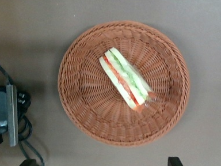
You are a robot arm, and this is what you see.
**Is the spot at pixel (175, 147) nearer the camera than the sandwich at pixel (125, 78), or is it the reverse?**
the sandwich at pixel (125, 78)

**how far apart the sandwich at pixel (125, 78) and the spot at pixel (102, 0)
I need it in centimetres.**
about 19 cm

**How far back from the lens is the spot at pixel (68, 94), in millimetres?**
about 527 mm

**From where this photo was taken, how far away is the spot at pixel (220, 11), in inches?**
about 19 in

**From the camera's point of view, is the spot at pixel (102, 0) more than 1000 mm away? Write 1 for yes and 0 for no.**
0

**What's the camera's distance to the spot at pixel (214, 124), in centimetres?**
about 55 cm

